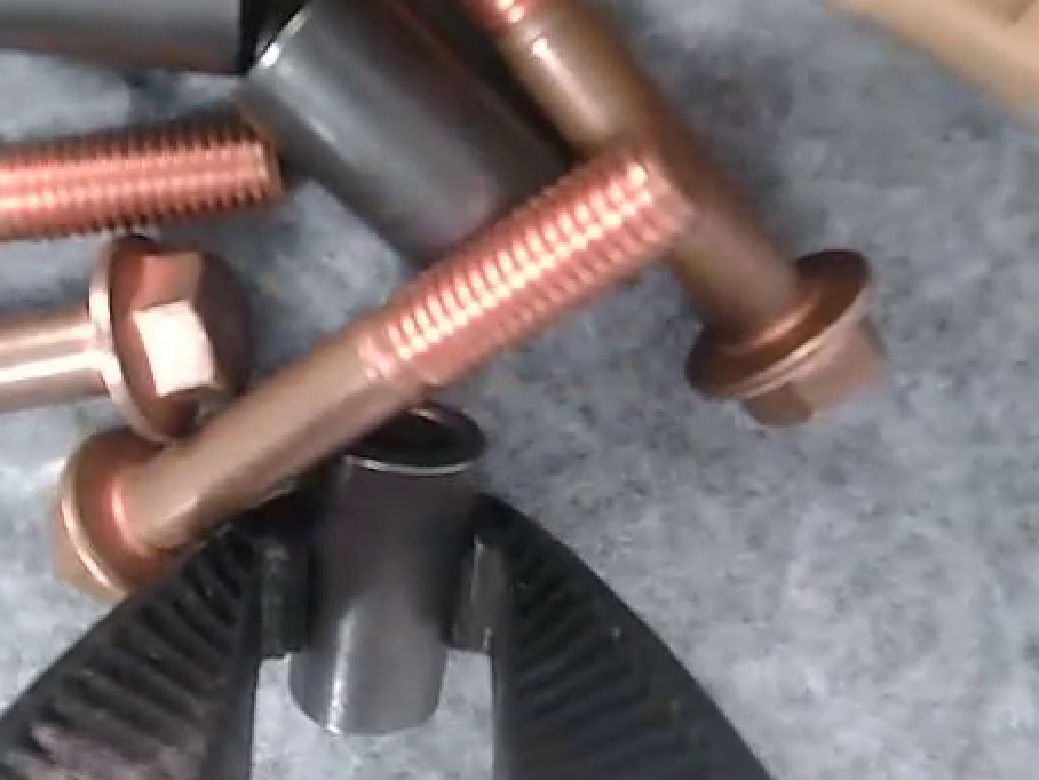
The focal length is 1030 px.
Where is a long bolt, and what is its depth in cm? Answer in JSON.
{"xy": [607, 88], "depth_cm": 10.2}
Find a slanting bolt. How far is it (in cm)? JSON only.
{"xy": [447, 303], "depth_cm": 9.7}
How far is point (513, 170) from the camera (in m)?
0.101
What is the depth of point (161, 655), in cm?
9.7
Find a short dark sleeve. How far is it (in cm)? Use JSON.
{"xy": [381, 623], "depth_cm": 11.4}
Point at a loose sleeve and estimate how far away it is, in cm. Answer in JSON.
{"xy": [381, 113], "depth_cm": 9.6}
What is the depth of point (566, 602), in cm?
10.7
